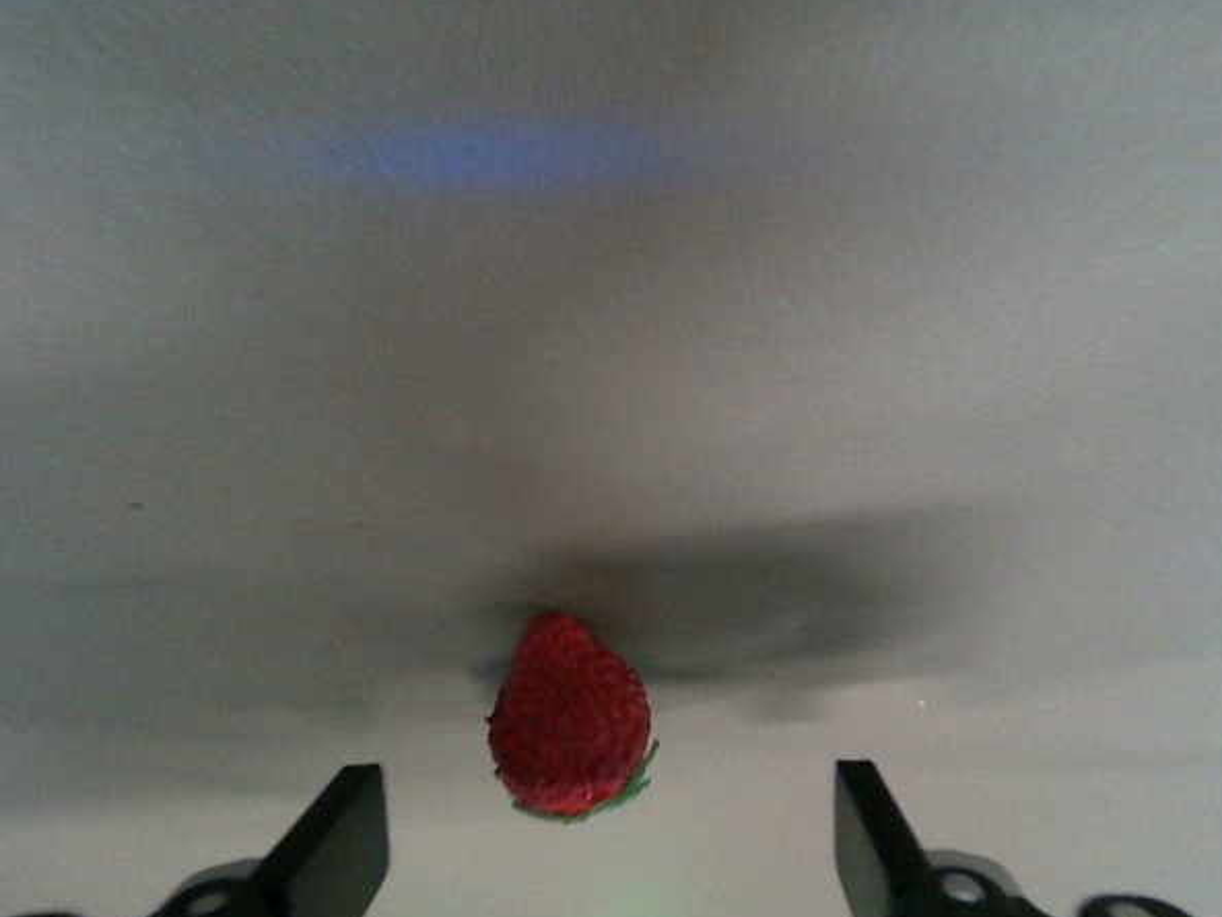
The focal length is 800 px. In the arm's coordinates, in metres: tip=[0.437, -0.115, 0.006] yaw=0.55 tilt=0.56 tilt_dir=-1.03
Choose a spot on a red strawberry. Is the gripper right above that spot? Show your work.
Red strawberry: at (569, 724)
Going straight down, the gripper lands at: (614, 716)
Gap right in the picture ≈ -0.006 m
Gap up in the picture ≈ 0.028 m
Picture right, in the arm's axes = (cos(yaw), sin(yaw)) = (cos(0.55), sin(0.55)) = (0.853, 0.523)
Picture up, in the arm's axes = (-sin(yaw), cos(yaw)) = (-0.523, 0.853)
Move = gap right · picture right + gap up · picture up = -0.006 · (0.853, 0.523) + 0.028 · (-0.523, 0.853) = (-0.020, 0.021) m
Target = tip + move = (0.437, -0.115) + (-0.020, 0.021) = (0.417, -0.094) m
Length of the move = √((-0.020)² + 0.021²) = 0.029 m
Lined up (within 0.02 m)? 0.029 ≥ 0.02, so no
